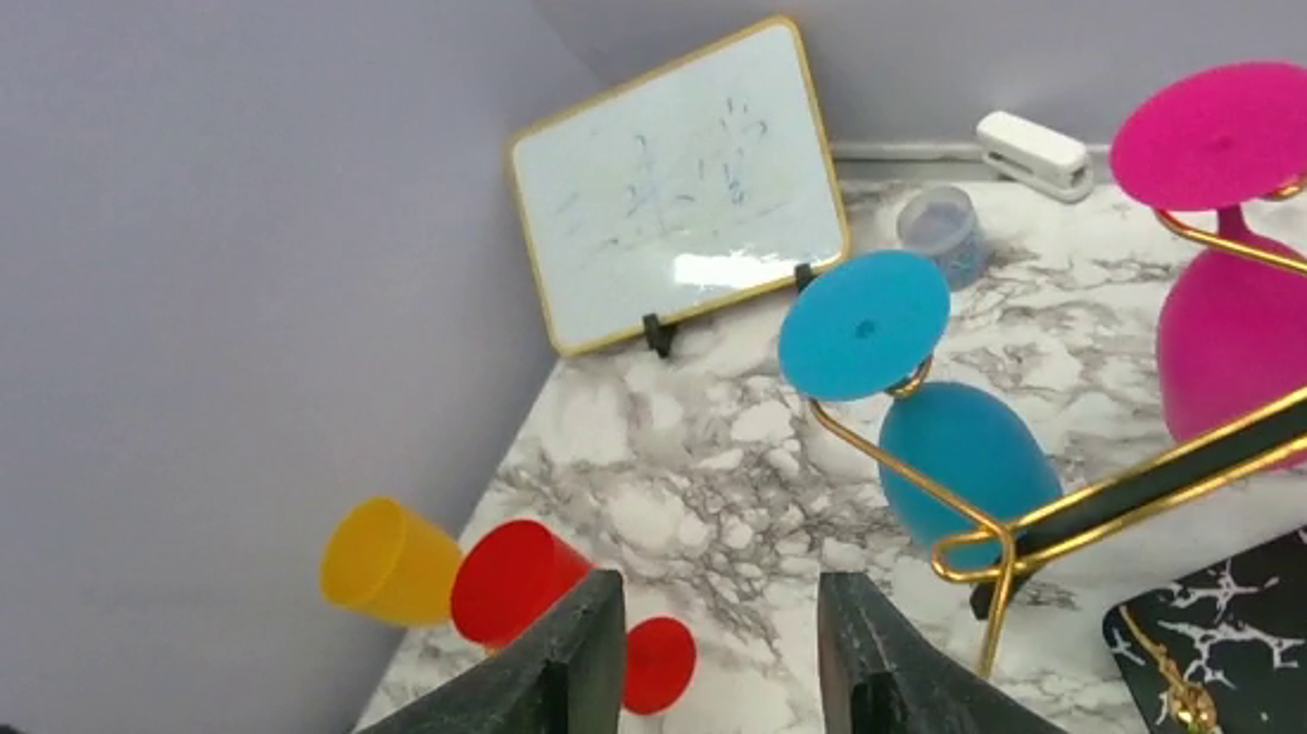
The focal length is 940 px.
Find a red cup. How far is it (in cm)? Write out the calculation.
Location: (519, 568)
Edges: (457, 626), (557, 536)
Apparent size = sqrt((557 - 457)**2 + (626 - 536)**2) = 135 px
Real size ~ 8.3 cm
Depth = focal length * real size / apparent size = 940 * 8.3 / 135 = 57.8 cm
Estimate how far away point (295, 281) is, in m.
0.741
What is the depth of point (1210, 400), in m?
0.410
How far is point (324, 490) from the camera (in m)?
0.790
